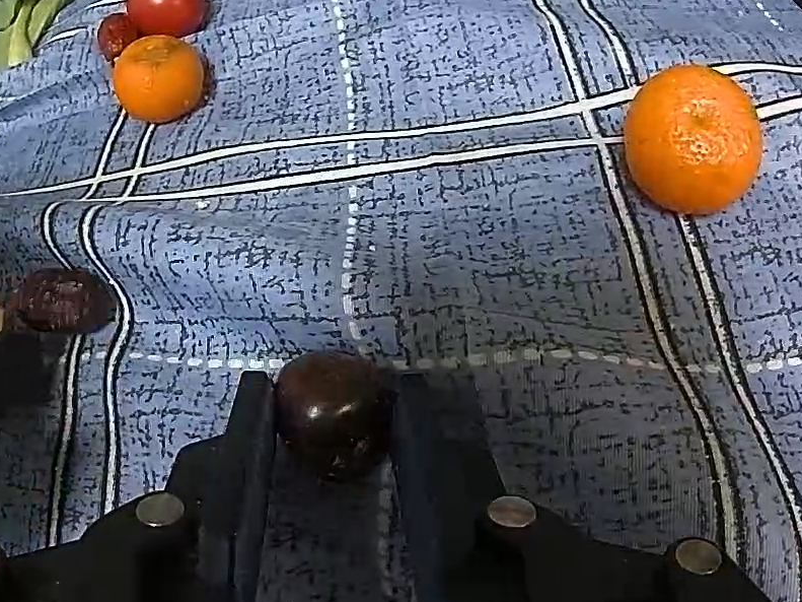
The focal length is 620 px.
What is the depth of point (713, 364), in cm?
11.1
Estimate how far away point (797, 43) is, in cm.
15.0
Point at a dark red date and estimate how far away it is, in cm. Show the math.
Location: (336, 411)
Edge pixels: (335, 352), (335, 479)
Size in pixels = 479 - 352 = 127 px
True size ≈ 2.5 cm
Distance = focal length · true size / size in pixels = 620 · 2.5 / 127 = 12.2 cm
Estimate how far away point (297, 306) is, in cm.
13.4
